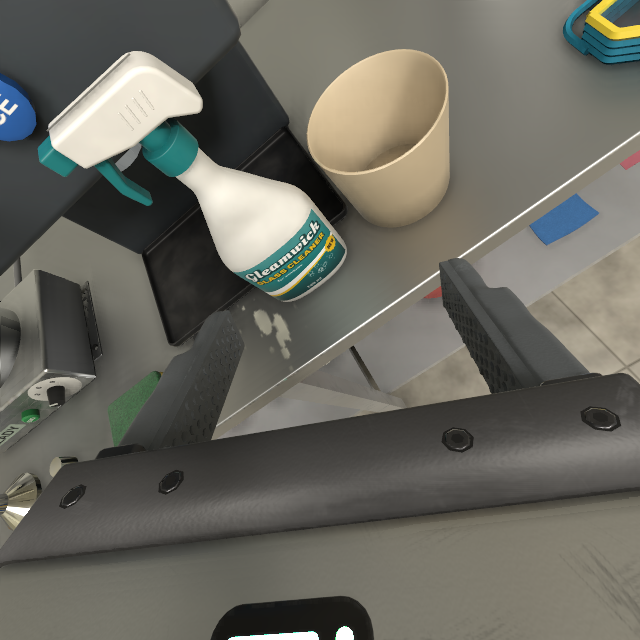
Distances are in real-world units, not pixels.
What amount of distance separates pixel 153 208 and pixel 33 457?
1.431ft

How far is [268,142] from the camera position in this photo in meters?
0.514

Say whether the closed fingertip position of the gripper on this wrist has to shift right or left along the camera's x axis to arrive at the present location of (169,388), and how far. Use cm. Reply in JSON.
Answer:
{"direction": "left", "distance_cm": 5.4}

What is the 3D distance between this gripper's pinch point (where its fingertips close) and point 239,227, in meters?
0.183

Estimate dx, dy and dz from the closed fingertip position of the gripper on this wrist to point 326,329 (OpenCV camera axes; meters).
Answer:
(0.001, 0.016, 0.249)

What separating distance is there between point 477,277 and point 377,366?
963mm

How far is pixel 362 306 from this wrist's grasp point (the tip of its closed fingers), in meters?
0.241

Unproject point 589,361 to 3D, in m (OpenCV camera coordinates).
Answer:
(0.769, 0.118, 1.013)

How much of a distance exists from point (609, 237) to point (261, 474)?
1147 millimetres

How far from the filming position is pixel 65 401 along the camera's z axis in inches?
20.38

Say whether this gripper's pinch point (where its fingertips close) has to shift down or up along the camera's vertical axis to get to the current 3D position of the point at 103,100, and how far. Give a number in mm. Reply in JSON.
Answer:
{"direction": "up", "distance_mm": 116}

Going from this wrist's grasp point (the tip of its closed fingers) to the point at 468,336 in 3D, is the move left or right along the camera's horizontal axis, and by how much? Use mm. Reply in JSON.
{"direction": "right", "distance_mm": 43}

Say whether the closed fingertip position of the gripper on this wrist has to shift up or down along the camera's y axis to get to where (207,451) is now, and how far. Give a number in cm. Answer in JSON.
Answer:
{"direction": "down", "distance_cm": 3.1}

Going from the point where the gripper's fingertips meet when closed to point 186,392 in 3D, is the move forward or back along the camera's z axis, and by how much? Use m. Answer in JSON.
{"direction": "back", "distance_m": 0.042}

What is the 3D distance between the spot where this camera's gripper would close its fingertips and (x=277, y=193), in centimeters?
18.8

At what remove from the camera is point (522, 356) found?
0.085 m

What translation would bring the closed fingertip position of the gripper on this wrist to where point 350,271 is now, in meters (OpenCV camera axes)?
(0.029, -0.050, 0.256)

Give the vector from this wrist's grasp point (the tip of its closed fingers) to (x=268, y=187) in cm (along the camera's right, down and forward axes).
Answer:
(-5.0, -10.6, 14.6)

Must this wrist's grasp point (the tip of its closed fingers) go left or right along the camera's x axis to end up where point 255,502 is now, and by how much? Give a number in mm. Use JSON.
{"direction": "left", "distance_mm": 16}

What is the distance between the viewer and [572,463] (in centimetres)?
4.9
